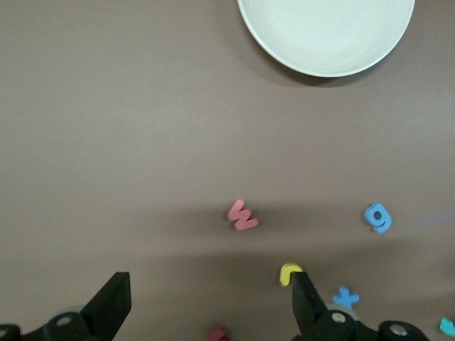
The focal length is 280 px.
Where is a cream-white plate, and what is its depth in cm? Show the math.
Location: (323, 38)
Opposite edges: (255, 38), (400, 38)
Apparent span = 400 - 255 = 145 px
Actual span ≈ 16.0 cm
Depth = focal length × actual span / apparent span = 280 × 16.0 / 145 = 30.9 cm
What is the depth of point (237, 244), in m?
0.32
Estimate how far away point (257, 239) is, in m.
0.32
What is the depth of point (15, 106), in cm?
29.3
